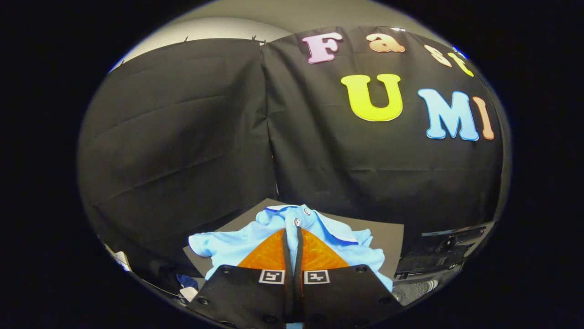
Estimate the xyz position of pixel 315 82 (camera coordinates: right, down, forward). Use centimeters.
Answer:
(11.2, -57.7, 70.1)

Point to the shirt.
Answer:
(237,242)

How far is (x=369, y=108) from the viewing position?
64.1 cm

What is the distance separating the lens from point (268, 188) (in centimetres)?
91.8

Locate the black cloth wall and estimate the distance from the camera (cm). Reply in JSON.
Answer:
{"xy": [182, 137], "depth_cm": 54.3}

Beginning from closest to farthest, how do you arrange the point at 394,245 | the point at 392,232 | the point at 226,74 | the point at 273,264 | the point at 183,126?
the point at 273,264, the point at 394,245, the point at 392,232, the point at 183,126, the point at 226,74

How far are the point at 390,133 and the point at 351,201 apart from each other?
0.507 metres

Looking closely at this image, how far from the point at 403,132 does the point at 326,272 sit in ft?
2.576

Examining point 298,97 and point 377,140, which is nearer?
point 377,140

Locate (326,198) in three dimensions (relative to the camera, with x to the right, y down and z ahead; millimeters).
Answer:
(194, 204, 919)

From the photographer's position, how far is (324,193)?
919 millimetres

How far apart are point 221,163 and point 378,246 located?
0.761 metres

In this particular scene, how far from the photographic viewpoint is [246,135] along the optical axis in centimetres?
77.4

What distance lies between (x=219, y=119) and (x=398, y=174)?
3.223 ft

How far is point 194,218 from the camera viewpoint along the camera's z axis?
2.060 feet

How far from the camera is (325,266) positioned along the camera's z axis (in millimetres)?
74

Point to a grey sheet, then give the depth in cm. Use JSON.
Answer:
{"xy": [388, 237], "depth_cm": 22.3}

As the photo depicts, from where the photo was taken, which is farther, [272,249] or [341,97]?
[341,97]

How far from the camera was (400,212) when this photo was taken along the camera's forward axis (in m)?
0.680

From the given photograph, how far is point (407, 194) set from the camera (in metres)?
0.635
